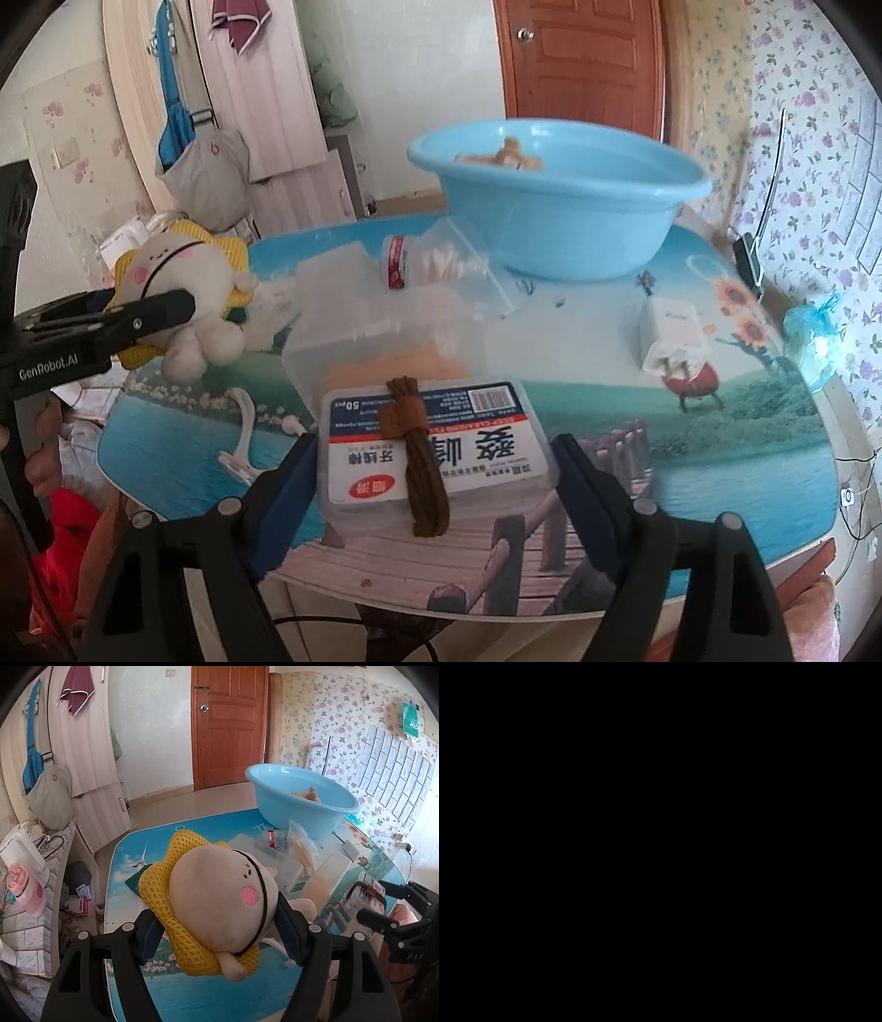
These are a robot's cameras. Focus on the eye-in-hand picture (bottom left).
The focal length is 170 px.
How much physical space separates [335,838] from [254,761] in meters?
1.76

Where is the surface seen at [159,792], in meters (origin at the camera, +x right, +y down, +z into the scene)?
(-0.585, -0.552, 1.479)

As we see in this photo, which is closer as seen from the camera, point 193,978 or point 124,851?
point 193,978

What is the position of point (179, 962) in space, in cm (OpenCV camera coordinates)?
(-2.2, 6.2, 7.6)

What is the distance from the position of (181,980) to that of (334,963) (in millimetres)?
172

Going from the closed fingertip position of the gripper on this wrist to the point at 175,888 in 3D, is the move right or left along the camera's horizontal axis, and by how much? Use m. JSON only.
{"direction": "left", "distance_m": 0.025}

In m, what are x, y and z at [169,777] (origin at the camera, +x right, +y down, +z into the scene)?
(-0.484, -0.684, 1.442)

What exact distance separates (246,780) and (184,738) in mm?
897

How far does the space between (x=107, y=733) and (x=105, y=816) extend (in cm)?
49.2

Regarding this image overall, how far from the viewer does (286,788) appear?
388 mm

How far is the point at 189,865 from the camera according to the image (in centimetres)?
9.5

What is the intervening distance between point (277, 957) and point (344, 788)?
0.38 metres

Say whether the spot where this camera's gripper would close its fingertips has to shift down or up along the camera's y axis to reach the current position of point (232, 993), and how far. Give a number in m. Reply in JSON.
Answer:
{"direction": "down", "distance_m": 0.105}

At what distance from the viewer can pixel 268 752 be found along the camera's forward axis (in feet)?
5.36

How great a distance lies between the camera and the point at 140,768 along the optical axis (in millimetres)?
1241

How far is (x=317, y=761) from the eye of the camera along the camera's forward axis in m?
1.24

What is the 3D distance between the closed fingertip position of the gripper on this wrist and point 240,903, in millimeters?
48

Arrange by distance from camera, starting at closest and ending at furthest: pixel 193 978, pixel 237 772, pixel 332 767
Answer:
pixel 193 978 < pixel 332 767 < pixel 237 772

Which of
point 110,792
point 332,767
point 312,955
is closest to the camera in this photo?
point 312,955

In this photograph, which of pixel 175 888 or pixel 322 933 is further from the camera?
pixel 175 888

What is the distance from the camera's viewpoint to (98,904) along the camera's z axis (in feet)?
2.12

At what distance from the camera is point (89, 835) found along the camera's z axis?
76.0 centimetres

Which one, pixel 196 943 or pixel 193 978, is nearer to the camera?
pixel 196 943

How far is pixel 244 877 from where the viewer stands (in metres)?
0.09

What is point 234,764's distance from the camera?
165.8 cm

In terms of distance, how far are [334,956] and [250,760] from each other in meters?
2.00

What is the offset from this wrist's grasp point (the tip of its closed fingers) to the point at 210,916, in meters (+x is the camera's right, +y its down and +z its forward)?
(-0.005, -0.001, -0.050)
